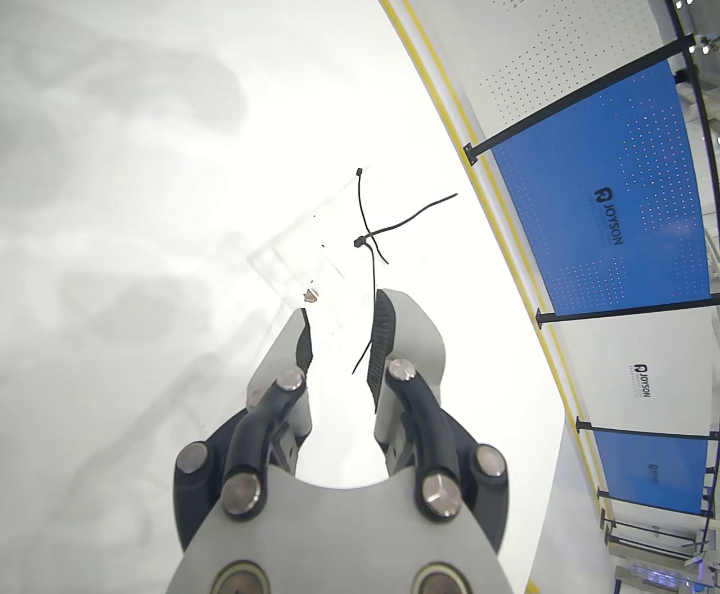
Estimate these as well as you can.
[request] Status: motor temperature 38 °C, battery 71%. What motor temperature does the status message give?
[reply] 38 °C
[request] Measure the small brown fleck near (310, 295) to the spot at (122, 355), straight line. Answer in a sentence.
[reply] The segment joining the small brown fleck near (310, 295) and the spot at (122, 355) has a length of 12.3 cm.
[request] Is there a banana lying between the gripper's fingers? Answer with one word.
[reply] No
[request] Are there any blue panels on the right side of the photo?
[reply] Yes, there are blue panels.
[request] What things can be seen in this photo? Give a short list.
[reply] Gripper, black cable ties, clear plastic bag, small brown piece, white surface, blue and white panels, yellow stripes
